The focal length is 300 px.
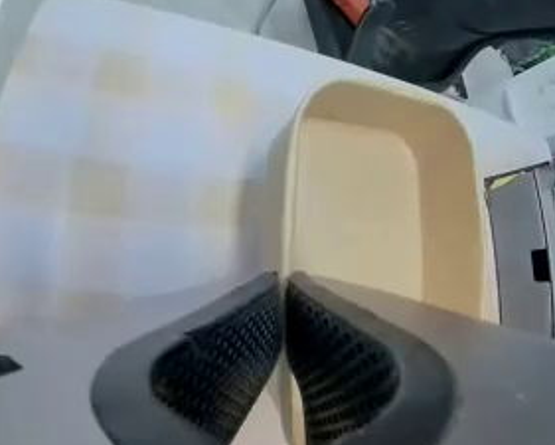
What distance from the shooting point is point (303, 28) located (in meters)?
1.284

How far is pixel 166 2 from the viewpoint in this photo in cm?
102.2

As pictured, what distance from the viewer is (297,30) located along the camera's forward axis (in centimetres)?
127.2

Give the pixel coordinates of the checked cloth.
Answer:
(113, 141)

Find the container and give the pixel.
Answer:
[388, 202]

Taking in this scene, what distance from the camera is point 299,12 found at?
50.57 inches

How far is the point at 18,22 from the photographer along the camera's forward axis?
77.6 centimetres

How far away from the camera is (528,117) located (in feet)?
3.593
